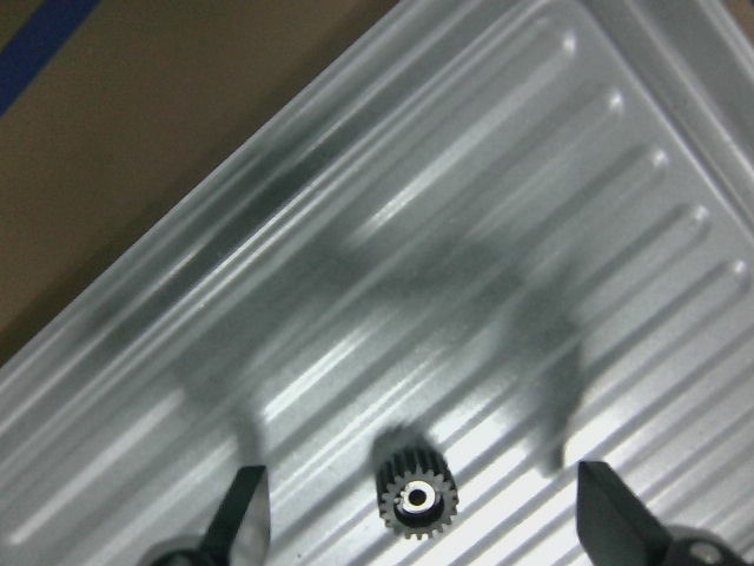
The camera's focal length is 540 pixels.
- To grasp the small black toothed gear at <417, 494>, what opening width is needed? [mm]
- 21 millimetres.
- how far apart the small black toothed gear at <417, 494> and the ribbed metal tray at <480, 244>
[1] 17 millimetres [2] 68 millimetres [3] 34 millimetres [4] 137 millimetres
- [2] 68 millimetres
